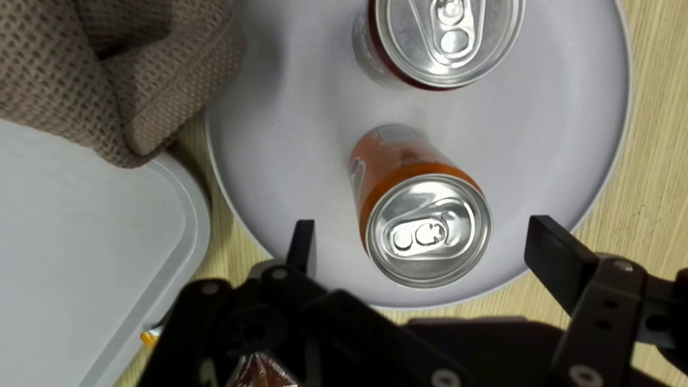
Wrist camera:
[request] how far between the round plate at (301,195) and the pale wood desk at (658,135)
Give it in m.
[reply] Roughly 0.250 m.
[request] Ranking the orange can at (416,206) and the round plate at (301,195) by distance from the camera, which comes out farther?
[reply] The round plate, I'd say.
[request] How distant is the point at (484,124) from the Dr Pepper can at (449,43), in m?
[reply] I'd say 0.128 m.
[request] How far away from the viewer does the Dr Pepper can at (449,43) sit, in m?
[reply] Somewhere near 0.142 m.
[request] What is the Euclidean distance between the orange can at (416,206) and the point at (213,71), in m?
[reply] I'd say 0.120 m.
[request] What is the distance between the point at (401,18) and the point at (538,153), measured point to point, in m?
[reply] Just about 0.171 m.
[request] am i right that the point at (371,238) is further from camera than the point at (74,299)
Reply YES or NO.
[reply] NO
